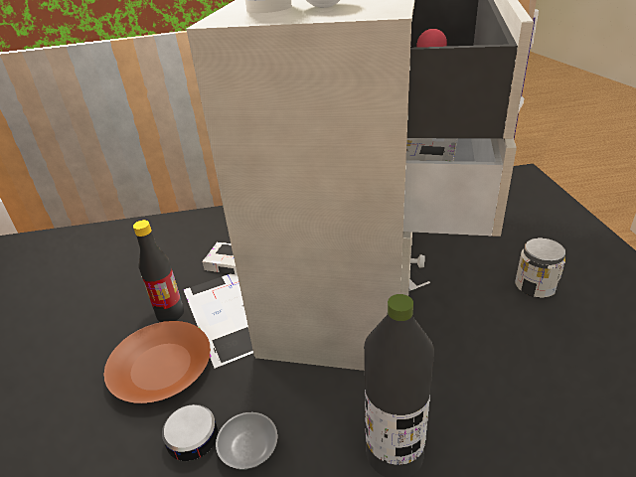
**Question:** Any idea how far the bowl @ x=246, y=440 is from the bottle @ x=397, y=391 in inches? No need to be exact. Just the number.
**Answer:** 12

**Question:** Can you tell how far the bottle @ x=397, y=391 is from the camera in inches? No need to be exact. Just the number.
**Answer:** 24

**Question:** Please report how much more distance separates the camera from the plate @ x=157, y=362 than from pixel x=626, y=422. Measure in inches. No need to be exact. Just the number.
**Answer:** 6

**Question:** The bowl @ x=246, y=440 or pixel x=509, y=226: which one is nearer the camera?
**Answer:** bowl @ x=246, y=440

**Question:** From the plate @ x=157, y=362, how far is pixel x=223, y=125 in inches? No need to be exact. Just the number.
**Answer:** 20

**Question:** How far from the camera would you say pixel x=223, y=125 is in inches? No need to be exact. Just the number.
**Answer:** 26

